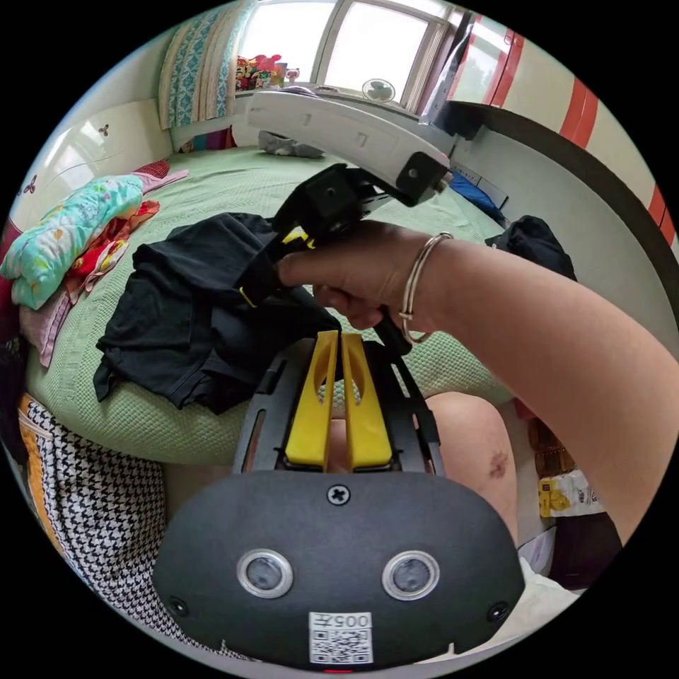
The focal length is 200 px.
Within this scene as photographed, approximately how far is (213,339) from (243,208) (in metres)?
0.426

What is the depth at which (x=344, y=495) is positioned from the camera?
0.152 feet

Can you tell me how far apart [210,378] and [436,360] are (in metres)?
0.368

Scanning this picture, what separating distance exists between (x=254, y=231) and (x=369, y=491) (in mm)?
489

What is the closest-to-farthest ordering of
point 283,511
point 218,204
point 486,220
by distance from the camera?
point 283,511 < point 218,204 < point 486,220

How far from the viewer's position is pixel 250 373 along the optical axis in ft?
0.829

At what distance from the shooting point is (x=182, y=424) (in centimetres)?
22.2

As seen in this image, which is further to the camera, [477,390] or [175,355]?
[477,390]

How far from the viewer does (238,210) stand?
1.438 feet

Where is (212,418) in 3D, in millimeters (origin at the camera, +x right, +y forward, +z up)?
(-186, 239, -108)

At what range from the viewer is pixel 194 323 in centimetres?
27.1

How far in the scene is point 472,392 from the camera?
0.345m

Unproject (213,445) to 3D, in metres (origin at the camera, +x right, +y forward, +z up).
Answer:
(-0.193, 0.239, -0.155)

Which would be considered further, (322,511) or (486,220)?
(486,220)

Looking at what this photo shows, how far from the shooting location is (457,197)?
100.5cm

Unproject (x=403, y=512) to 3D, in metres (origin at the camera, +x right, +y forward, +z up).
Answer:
(0.017, 0.042, -0.047)

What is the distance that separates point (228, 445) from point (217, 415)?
0.162ft

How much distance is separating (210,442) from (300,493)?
0.285 metres

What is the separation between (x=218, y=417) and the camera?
24.0 centimetres

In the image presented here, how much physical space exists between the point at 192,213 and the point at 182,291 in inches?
14.64

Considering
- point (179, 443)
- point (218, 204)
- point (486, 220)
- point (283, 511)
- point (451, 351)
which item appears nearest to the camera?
point (283, 511)

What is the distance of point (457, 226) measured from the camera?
0.650 m

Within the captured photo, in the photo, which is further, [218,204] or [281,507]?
[218,204]
